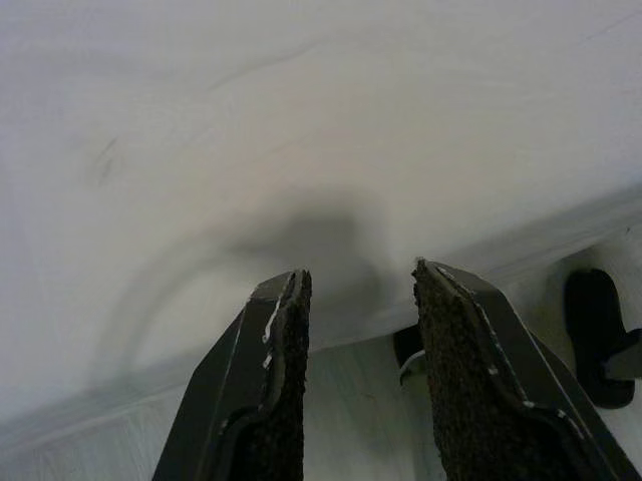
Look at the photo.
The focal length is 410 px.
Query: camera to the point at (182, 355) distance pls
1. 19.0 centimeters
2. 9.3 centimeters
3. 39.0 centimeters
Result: 1. 19.0 centimeters
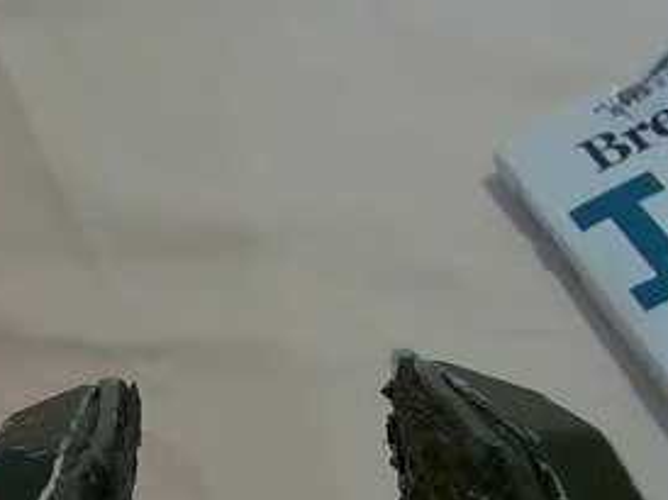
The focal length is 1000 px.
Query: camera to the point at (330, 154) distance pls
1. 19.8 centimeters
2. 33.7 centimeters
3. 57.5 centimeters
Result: 2. 33.7 centimeters
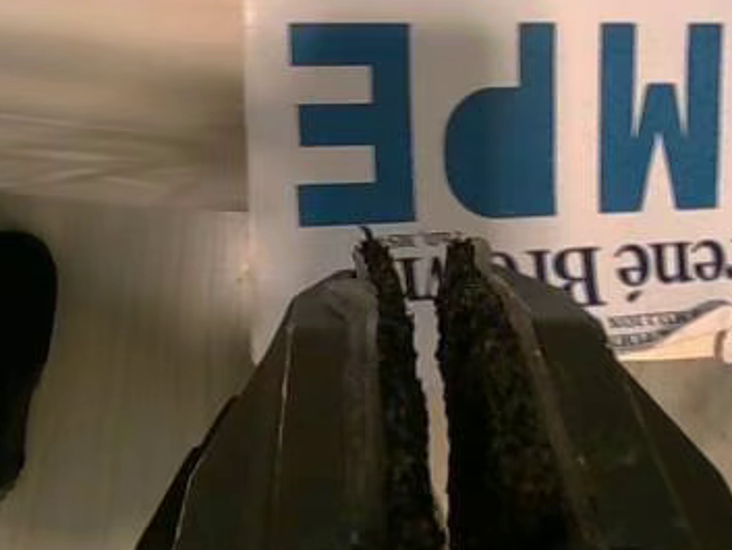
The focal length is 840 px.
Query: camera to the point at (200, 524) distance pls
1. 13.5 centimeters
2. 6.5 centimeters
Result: 2. 6.5 centimeters
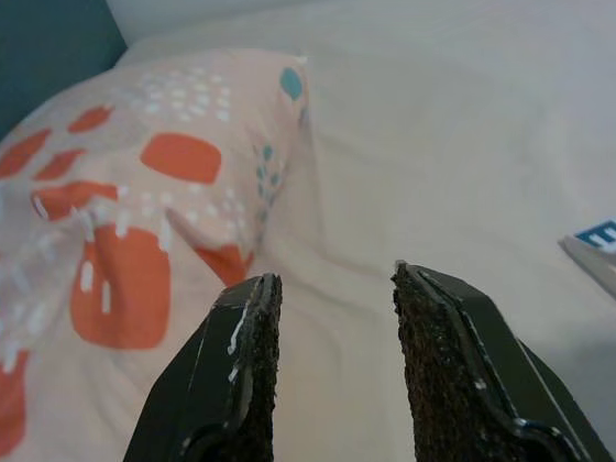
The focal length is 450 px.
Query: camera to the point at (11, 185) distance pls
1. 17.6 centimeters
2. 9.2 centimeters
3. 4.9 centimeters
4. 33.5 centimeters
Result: 4. 33.5 centimeters
